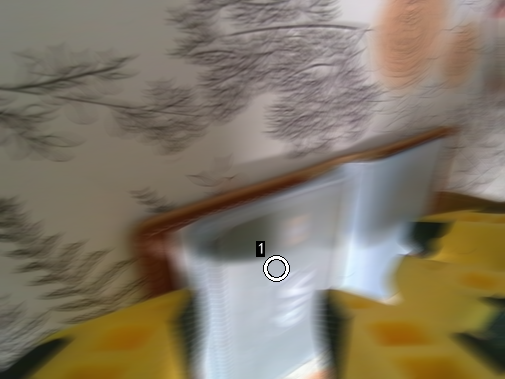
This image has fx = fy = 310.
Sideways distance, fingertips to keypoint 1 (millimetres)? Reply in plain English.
Probably 6 mm to the right.
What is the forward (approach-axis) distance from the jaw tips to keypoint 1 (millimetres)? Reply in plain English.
Something like 16 mm.
